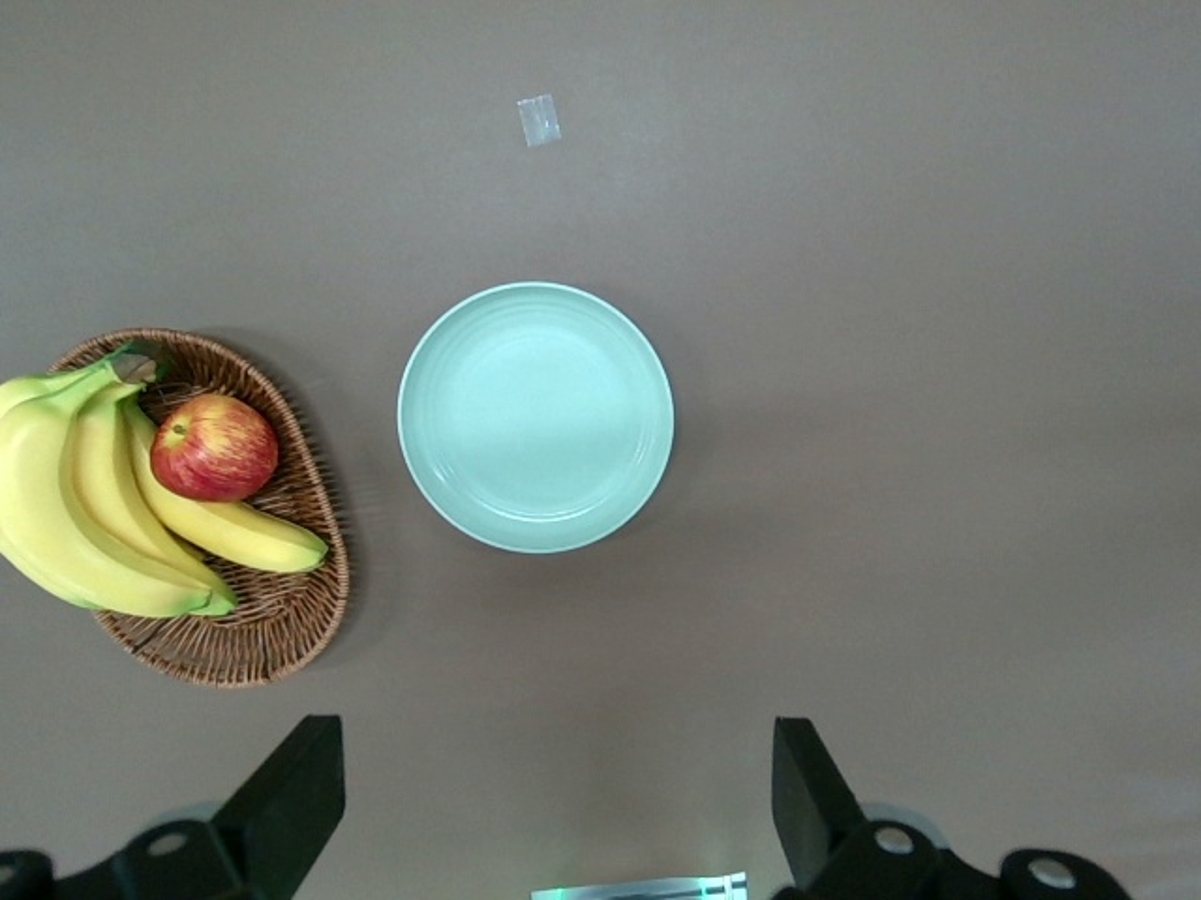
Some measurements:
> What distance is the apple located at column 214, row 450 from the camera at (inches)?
18.7 inches
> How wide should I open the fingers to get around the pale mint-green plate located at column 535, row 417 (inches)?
7.7 inches
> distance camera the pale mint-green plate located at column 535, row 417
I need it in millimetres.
540 millimetres
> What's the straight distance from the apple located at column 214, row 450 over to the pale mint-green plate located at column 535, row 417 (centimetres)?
21.6 centimetres
